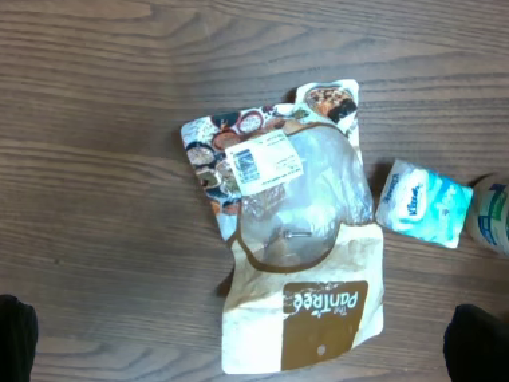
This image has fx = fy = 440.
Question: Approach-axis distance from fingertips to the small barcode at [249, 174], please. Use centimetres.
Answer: 21.1 centimetres

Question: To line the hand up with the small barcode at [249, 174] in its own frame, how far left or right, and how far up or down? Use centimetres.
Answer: 0.9 centimetres right, 7.1 centimetres down

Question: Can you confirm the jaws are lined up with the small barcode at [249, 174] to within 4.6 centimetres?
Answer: no

